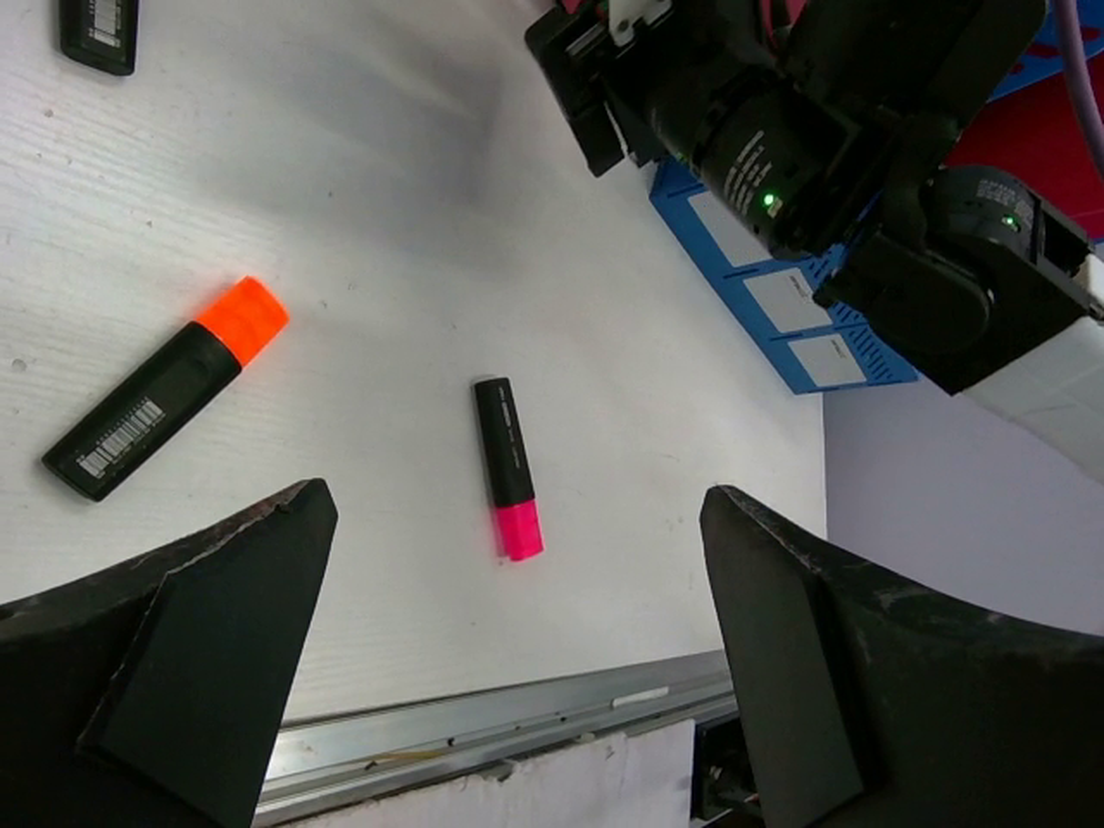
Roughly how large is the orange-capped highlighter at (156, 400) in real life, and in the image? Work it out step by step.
True span ~ 10.5 cm
Endpoints: (67, 483), (271, 294)
Span in the image = sqrt((271 - 67)**2 + (483 - 294)**2) = 278 px
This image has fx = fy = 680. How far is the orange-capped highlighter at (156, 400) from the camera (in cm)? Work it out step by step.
Depth = focal length * true span / span in the image = 680 * 10.5 / 278 = 25.7 cm
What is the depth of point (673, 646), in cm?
52.5
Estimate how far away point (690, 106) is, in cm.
28.5
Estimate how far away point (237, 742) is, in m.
0.105
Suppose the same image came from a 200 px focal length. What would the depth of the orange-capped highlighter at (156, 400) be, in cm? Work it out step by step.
Depth = focal length * true span / span in the image = 200 * 10.5 / 278 = 7.6 cm
